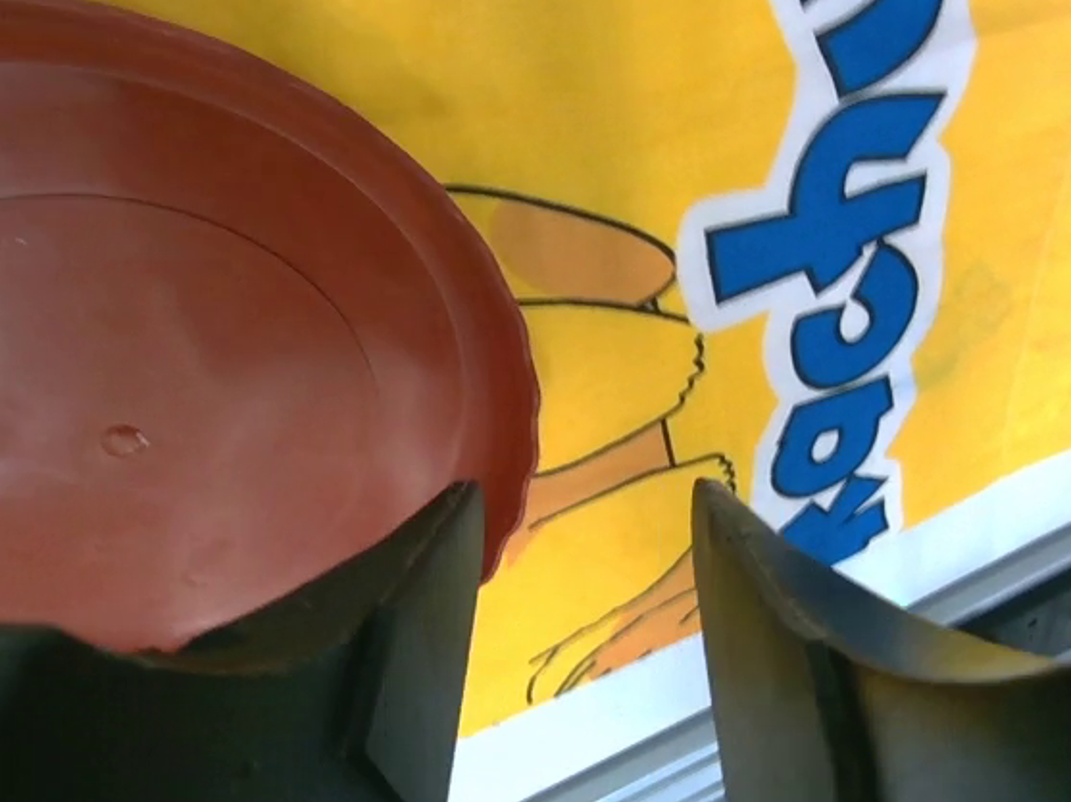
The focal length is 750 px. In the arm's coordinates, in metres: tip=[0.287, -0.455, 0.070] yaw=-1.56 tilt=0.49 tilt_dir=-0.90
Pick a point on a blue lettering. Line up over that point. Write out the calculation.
Blue lettering: pixel (866, 47)
Where the gripper would land: (516, 388)
Gap right in the picture ≈ 0.087 m
Gap up in the picture ≈ 0.071 m
Picture right, in the arm's axes = (cos(yaw), sin(yaw)) = (cos(-1.56), sin(-1.56)) = (0.011, -1.000)
Picture up, in the arm's axes = (-sin(yaw), cos(yaw)) = (1.000, 0.011)
Move = gap right · picture right + gap up · picture up = 0.087 · (0.011, -1.000) + 0.071 · (1.000, 0.011) = (0.072, -0.086) m
Target = tip + move = (0.287, -0.455) + (0.072, -0.086) = (0.359, -0.541) m
Distance to move = √(0.072² + (-0.086)²) = 0.112 m
Lined up to begin with (within 0.02 m)? 0.112 ≥ 0.02, so no
